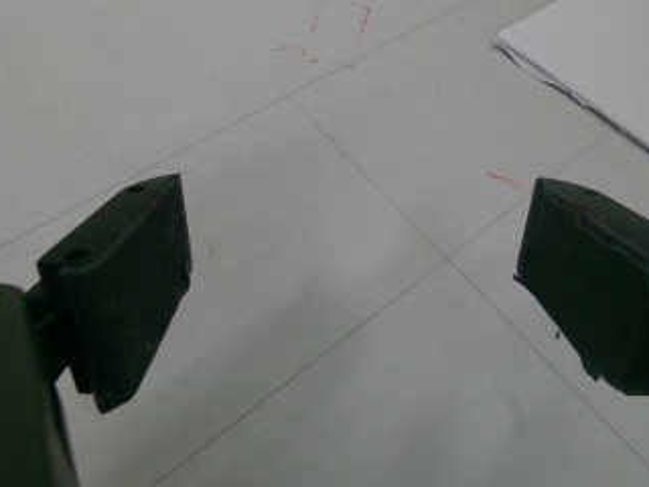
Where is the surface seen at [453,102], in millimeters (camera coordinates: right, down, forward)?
(53, -58, 181)

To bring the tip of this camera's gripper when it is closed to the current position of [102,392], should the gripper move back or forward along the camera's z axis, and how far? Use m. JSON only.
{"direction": "back", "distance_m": 0.033}

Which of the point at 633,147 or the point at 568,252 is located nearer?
the point at 568,252

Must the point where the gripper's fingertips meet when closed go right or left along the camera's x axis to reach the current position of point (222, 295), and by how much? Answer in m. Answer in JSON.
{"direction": "left", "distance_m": 0.038}

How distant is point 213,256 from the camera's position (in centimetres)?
14.6

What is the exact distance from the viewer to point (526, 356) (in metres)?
0.134

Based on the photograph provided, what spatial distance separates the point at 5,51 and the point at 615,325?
0.237m

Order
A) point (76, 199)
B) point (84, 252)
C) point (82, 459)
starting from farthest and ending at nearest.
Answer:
point (76, 199) → point (82, 459) → point (84, 252)

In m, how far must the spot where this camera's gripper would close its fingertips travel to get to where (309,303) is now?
0.041

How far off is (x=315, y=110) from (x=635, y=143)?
0.423 feet

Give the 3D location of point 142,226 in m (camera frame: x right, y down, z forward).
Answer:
(-0.034, -0.003, 0.083)

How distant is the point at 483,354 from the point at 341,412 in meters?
0.047

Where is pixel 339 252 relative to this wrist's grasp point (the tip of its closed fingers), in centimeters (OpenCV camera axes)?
(0.0, 0.8, 4.1)

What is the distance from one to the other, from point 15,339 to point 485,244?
0.134 metres

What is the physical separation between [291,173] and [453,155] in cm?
6.3

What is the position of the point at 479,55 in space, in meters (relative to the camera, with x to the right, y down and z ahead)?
(0.069, -0.083, 0.195)

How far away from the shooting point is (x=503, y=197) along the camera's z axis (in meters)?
0.160

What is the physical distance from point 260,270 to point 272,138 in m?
0.055

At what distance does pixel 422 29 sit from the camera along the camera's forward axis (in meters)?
0.201

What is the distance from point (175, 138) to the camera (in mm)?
168

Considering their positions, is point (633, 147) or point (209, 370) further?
point (633, 147)

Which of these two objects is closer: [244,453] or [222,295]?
[244,453]

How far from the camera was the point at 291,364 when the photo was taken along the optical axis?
0.429 ft

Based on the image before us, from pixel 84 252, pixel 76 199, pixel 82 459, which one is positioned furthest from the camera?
pixel 76 199

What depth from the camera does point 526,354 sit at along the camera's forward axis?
0.440ft

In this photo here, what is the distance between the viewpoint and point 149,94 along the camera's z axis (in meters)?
0.178

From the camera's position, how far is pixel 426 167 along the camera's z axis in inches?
6.52
